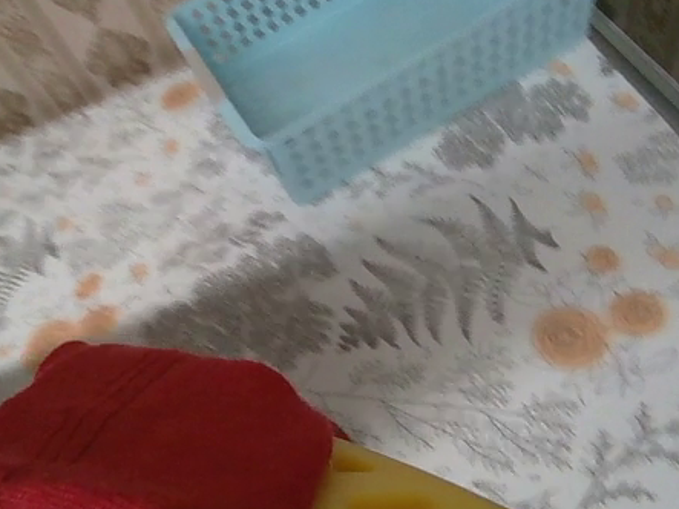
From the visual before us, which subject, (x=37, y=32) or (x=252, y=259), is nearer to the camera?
(x=252, y=259)

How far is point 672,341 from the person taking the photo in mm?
346

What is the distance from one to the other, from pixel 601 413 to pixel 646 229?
0.124 m

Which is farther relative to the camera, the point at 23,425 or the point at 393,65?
the point at 393,65

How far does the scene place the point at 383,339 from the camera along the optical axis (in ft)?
1.262

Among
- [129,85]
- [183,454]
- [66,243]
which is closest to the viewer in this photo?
[183,454]

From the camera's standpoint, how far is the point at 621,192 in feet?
1.321

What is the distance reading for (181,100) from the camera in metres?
0.562

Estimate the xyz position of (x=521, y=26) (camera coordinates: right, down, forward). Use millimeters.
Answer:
(128, -161, 428)

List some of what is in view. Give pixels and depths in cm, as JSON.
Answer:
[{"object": "cloth", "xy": [137, 460], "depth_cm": 7.3}]

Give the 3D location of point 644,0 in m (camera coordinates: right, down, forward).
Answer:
(0.245, -0.204, 0.491)

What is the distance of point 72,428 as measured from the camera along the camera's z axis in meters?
0.077

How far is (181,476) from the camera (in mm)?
71

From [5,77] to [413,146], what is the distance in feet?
1.355

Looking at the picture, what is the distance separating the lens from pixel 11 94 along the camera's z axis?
58.1 centimetres

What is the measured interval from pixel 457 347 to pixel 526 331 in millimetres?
41

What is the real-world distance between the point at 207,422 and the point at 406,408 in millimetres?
293

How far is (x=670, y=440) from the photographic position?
320 millimetres
